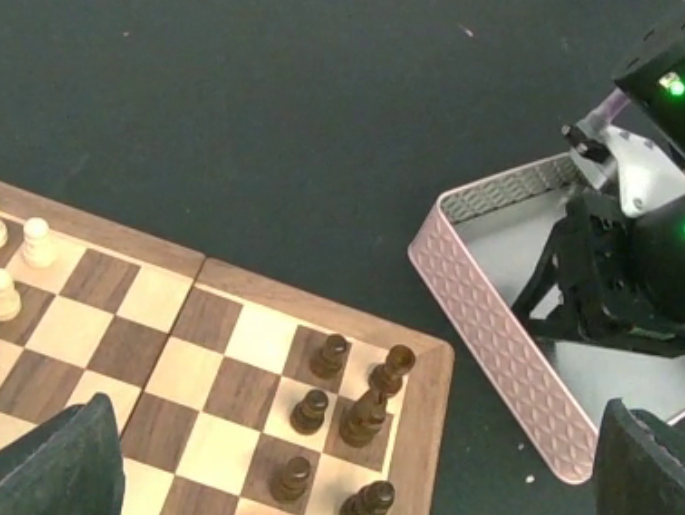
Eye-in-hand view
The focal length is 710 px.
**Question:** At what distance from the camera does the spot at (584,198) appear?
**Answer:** Roughly 34.6 centimeters.

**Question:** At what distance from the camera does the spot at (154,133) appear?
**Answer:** Roughly 45.6 centimeters.

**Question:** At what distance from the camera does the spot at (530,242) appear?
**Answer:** Roughly 48.2 centimeters.

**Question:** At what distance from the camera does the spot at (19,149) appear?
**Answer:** Roughly 42.3 centimeters.

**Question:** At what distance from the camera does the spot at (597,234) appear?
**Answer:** Roughly 34.0 centimeters.

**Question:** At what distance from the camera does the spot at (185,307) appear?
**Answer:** Roughly 36.4 centimeters.

